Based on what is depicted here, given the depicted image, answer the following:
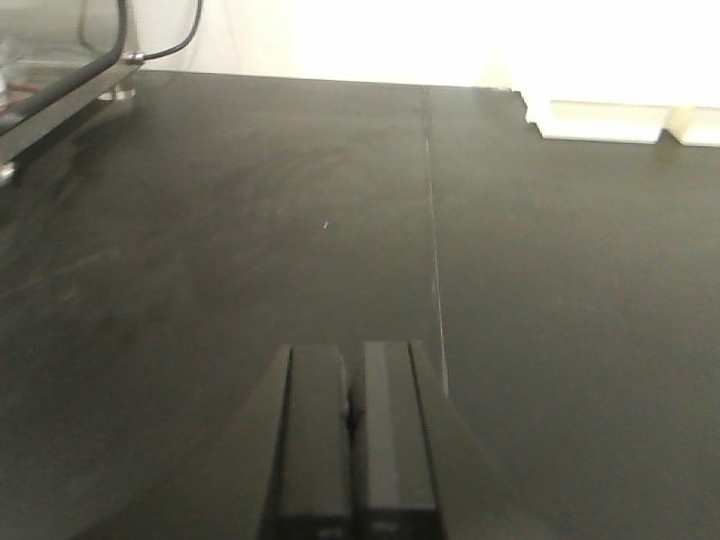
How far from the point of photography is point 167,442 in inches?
11.04

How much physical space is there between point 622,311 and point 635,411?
0.307 feet

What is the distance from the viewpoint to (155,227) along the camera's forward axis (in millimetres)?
462

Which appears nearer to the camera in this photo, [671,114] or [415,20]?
[671,114]

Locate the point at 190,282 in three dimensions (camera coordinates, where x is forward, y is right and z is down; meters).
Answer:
(0.397, -0.112, 0.026)

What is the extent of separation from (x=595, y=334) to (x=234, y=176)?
14.08 inches

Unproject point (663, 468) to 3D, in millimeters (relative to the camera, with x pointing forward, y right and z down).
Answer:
(275, 157, 110)

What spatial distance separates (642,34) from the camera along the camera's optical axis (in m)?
0.76

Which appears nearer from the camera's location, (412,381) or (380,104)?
(412,381)

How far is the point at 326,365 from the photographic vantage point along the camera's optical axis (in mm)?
100

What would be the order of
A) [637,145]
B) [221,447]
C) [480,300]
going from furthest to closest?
1. [637,145]
2. [480,300]
3. [221,447]

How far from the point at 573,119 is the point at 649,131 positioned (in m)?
0.09

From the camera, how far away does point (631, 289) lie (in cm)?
40.3

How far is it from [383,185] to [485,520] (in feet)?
1.60

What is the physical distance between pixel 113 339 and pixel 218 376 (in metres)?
0.08

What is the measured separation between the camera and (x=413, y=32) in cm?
80.1

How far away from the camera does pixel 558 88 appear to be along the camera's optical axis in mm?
611

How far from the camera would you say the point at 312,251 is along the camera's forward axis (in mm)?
436

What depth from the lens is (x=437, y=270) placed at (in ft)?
1.37

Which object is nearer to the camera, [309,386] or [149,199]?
[309,386]

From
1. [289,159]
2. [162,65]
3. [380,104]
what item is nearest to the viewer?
[289,159]

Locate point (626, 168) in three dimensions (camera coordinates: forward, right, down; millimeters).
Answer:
(587, 295, -83)

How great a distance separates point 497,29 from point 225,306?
61.7 cm
